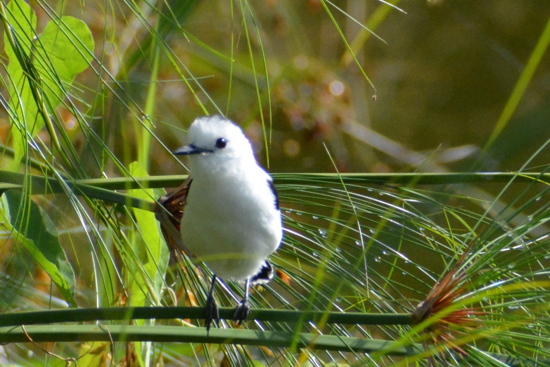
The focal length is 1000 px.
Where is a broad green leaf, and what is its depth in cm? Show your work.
Location: (149, 241)
Opposite edges: (136, 162), (145, 305)
Apparent size = sqrt((145 - 136)^2 + (305 - 162)^2) = 143 px
True size: about 7.0 cm
Distance from the camera = focal length * true size / apparent size = 1000 * 7.0 / 143 = 49.0 cm
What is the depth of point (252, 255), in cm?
50.3
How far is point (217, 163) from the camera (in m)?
0.510
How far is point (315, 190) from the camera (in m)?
0.486
